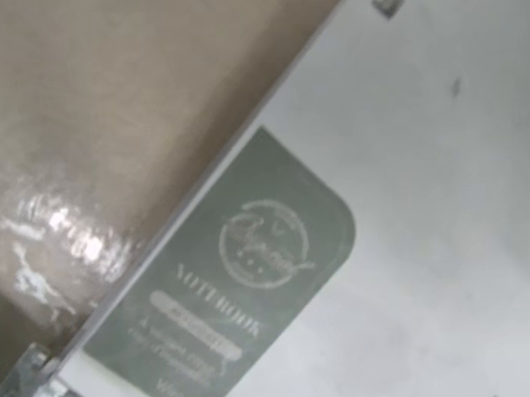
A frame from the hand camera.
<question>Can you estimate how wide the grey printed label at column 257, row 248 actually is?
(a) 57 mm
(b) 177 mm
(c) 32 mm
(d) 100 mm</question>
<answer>(c) 32 mm</answer>
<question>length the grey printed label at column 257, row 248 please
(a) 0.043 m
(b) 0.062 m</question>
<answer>(b) 0.062 m</answer>
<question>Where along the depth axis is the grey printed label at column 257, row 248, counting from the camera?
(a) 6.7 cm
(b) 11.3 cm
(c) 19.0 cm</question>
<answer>(b) 11.3 cm</answer>
